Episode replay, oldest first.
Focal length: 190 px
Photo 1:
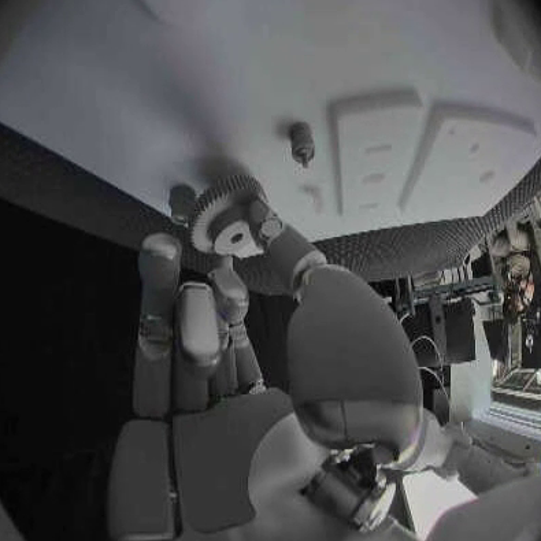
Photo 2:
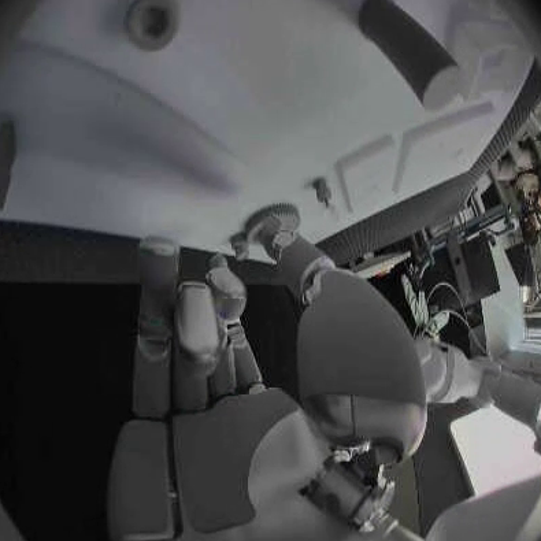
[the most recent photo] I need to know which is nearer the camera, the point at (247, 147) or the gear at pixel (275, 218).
The point at (247, 147), it seems.
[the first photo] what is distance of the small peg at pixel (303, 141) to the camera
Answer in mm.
That's 92mm.
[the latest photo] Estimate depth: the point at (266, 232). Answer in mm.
Looks like 182mm.
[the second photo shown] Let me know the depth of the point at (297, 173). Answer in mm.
It's 139mm away.
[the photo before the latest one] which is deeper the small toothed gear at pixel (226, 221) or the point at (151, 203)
The point at (151, 203) is farther.
